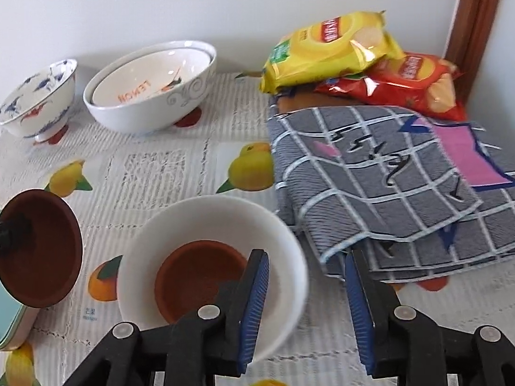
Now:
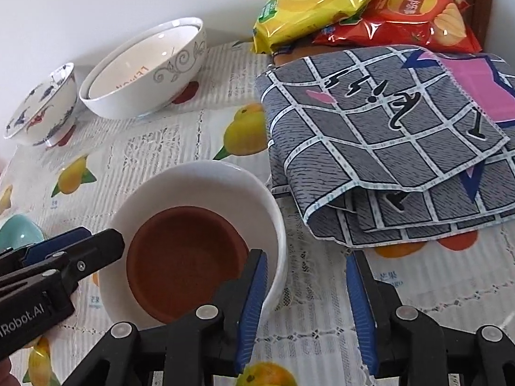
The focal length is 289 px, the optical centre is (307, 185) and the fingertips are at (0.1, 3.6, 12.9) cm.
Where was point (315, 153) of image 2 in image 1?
[331, 204]
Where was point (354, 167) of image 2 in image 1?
[364, 220]
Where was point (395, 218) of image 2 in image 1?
[386, 262]
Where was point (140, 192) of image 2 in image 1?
[159, 219]
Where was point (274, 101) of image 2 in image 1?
[289, 148]
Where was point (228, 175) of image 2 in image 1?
[245, 213]
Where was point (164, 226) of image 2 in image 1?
[187, 259]
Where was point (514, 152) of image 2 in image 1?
[485, 213]
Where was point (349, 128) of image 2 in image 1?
[352, 182]
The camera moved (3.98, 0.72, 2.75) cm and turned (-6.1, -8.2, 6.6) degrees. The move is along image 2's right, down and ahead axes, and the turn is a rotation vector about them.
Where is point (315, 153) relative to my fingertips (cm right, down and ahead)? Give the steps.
In image 1: (331, 204)
Lens distortion: small
Corrected for the turn = (331, 204) rotated by (6.1, 8.2, -6.6) degrees = (374, 168)
Parallax in x = 374 - 315 = 59 px
Pixels from centre = 374 - 307 = 67 px
Depth = (focal length * move right - pixels from centre * move ahead) / parallax = (289 * 3.98 - 67 * 2.75) / 59 = (1150.22 - 184.25) / 59 = 965.97 / 59 = 16.4 cm
Right of the camera = (x - centre x) * depth / focal length = (315 - 307) * 16.4 / 289 = 0.5 cm
Down from the camera = (y - centre y) * depth / focal length = (153 - 185) * 16.4 / 289 = -1.8 cm
From the fingertips = (right, down, depth) - fingertips = (0.5, -1.8, 16.4) - (0.1, 3.6, 12.9) = (0.4, -5.4, 3.5) cm
If I closed now, would that point be between the fingertips? no
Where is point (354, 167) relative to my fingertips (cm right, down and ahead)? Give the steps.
In image 1: (364, 220)
Lens distortion: small
Corrected for the turn = (364, 220) rotated by (6.1, 8.2, -6.6) degrees = (410, 180)
Parallax in x = 410 - 354 = 56 px
Pixels from centre = 410 - 307 = 103 px
Depth = (focal length * move right - pixels from centre * move ahead) / parallax = (289 * 3.98 - 103 * 2.75) / 56 = (1150.22 - 283.25) / 56 = 866.97 / 56 = 15.5 cm
Right of the camera = (x - centre x) * depth / focal length = (354 - 307) * 15.5 / 289 = 2.5 cm
Down from the camera = (y - centre y) * depth / focal length = (167 - 185) * 15.5 / 289 = -1.0 cm
From the fingertips = (right, down, depth) - fingertips = (2.5, -1.0, 15.5) - (0.1, 3.6, 12.9) = (2.4, -4.6, 2.6) cm
If I closed now, would that point be between the fingertips? no
